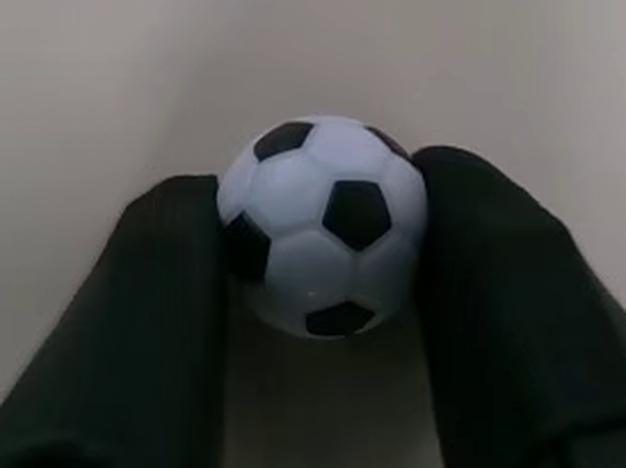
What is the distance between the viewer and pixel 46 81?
0.113 meters

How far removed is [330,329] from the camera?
0.088 metres

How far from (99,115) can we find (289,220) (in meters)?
0.039

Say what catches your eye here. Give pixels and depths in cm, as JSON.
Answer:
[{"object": "ball", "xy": [323, 222], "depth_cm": 8.4}]

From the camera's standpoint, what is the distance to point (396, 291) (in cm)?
8.7

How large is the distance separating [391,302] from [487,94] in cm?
4.0

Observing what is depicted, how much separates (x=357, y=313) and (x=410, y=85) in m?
0.040

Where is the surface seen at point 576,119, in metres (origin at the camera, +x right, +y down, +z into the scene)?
(0.034, -0.015, 0.116)

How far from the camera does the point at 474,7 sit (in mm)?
121

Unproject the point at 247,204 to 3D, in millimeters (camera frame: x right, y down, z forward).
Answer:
(-6, -3, 86)

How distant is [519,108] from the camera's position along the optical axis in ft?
0.380

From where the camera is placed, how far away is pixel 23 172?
10.8cm

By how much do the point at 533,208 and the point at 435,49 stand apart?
4.3 cm

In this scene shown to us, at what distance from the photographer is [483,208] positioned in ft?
0.270

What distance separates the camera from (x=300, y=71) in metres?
0.115
